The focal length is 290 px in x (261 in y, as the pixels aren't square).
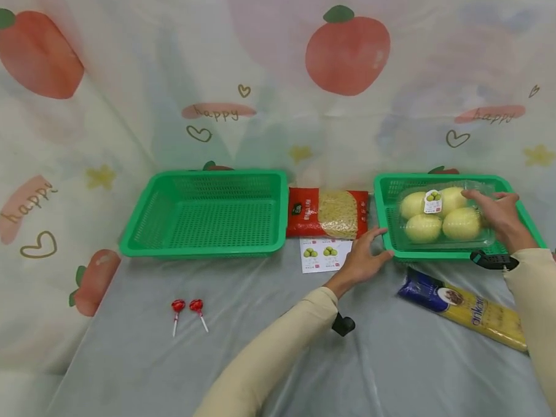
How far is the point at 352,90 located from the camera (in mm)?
553

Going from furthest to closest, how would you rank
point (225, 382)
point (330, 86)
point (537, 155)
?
point (537, 155) > point (330, 86) > point (225, 382)

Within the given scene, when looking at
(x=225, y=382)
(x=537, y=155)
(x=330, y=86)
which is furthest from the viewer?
(x=537, y=155)

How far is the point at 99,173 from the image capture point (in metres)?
0.703

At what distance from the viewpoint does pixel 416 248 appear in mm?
647

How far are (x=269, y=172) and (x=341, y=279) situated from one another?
380mm

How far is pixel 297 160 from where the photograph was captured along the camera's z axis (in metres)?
0.726

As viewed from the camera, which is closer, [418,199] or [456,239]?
[456,239]

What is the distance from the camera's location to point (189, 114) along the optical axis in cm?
64.5

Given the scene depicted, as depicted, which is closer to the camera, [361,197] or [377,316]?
[377,316]

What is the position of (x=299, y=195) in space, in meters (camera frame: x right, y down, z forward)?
(0.059, -0.040, 0.777)

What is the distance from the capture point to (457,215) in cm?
53.9

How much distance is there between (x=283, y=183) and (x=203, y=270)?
30.1 centimetres

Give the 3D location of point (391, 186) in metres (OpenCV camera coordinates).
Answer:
(0.303, -0.065, 0.728)

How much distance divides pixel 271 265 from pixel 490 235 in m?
0.484

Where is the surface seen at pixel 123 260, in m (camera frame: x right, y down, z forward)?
(-0.362, 0.136, 0.740)

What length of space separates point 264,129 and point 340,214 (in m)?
0.298

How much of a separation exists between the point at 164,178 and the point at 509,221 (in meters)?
0.778

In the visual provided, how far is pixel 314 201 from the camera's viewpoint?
76.5cm

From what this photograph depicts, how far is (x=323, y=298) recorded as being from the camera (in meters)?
0.452

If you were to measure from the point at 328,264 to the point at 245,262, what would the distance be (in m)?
0.200

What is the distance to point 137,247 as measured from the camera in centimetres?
67.4

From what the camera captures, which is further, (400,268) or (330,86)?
(400,268)
